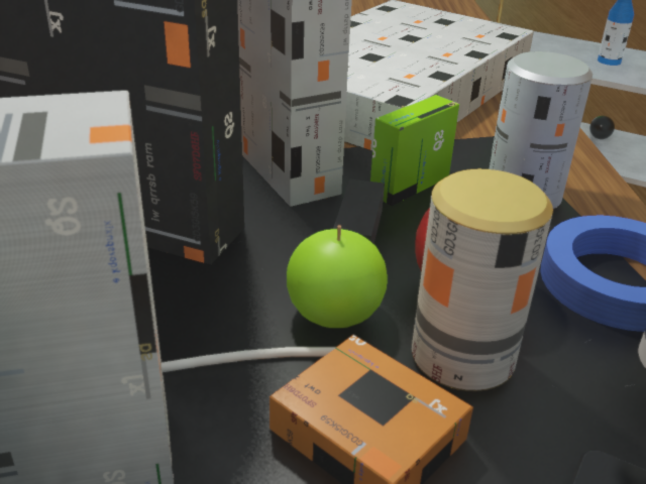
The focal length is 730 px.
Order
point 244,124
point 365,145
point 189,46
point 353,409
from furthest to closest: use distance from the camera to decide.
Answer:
point 365,145, point 244,124, point 189,46, point 353,409

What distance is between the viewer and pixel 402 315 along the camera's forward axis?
506mm

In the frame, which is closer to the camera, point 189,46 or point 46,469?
point 46,469

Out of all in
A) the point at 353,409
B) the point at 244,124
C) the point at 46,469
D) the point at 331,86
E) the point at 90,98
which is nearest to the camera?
the point at 90,98

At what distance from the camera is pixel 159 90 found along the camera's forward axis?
1.583 feet

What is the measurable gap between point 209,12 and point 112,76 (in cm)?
8.3

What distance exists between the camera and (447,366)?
437 mm

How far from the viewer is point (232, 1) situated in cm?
48.4

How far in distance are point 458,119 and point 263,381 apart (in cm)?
43.1

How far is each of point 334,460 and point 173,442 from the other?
3.65 inches

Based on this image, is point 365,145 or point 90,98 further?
point 365,145

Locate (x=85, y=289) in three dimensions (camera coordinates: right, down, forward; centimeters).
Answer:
(-9.6, 1.9, 29.7)

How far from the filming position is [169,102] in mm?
485

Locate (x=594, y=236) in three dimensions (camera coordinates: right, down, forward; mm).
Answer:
(210, -4, 567)

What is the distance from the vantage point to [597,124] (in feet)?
6.210

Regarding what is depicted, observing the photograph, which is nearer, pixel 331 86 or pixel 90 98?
pixel 90 98

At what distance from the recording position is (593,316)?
507mm

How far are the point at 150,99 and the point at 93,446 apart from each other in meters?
0.239

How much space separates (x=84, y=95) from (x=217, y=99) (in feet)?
0.621

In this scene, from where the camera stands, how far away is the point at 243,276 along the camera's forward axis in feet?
1.762

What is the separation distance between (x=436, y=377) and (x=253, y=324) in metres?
0.128

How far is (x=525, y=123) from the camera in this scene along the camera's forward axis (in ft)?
1.902

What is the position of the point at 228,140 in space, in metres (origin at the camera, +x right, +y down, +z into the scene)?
(-0.068, -0.073, 0.526)
